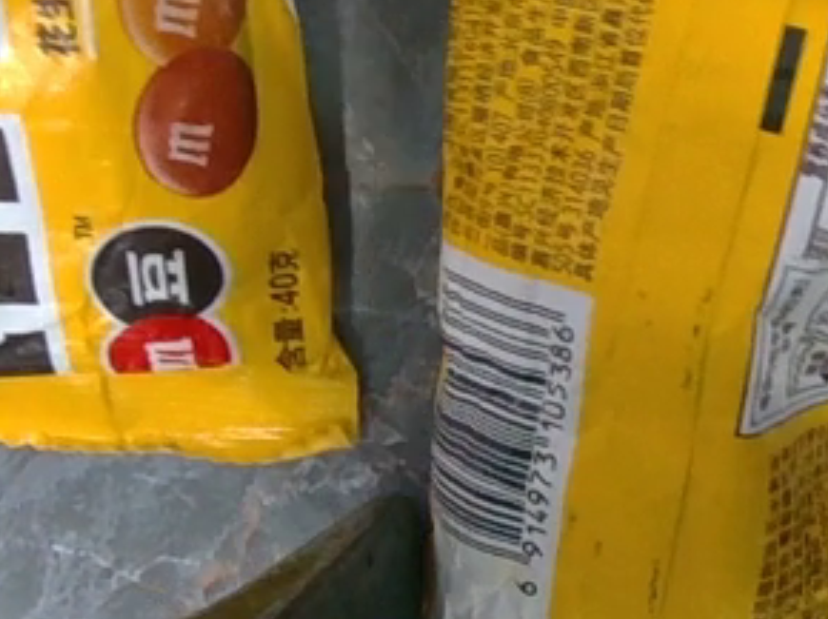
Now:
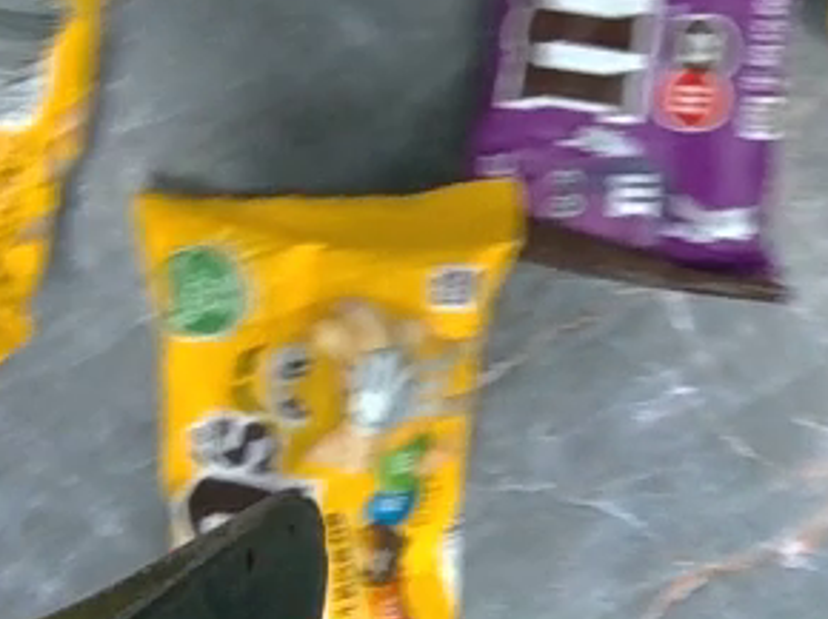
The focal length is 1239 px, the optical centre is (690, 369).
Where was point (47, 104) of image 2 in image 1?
out of view
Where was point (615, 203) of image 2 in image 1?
out of view
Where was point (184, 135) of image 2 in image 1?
out of view
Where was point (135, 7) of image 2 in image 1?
out of view
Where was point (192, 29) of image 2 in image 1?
out of view
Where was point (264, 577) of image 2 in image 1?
on the gripper
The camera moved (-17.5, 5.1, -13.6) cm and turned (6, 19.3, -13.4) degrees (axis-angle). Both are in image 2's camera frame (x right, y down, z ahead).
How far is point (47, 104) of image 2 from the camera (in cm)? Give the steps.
Match in image 1: out of view, so can't triangulate
Estimated depth ≈ 19.2 cm
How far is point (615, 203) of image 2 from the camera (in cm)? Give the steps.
Match in image 1: out of view, so can't triangulate
Estimated depth ≈ 22.4 cm
